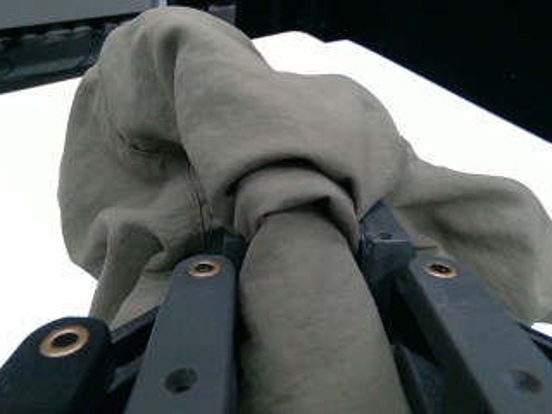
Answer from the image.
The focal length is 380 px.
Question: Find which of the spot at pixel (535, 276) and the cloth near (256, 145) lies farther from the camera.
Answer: spot at pixel (535, 276)

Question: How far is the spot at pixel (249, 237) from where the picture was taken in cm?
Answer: 8.5

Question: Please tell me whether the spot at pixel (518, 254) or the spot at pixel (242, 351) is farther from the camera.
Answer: spot at pixel (518, 254)

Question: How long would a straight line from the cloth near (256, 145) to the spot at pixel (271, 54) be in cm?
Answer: 44.9

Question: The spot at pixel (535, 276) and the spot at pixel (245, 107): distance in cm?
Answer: 9.2

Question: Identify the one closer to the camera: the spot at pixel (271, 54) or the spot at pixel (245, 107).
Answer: spot at pixel (245, 107)

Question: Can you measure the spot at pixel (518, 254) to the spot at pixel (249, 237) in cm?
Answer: 7.6

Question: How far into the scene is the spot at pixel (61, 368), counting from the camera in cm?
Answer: 5.3

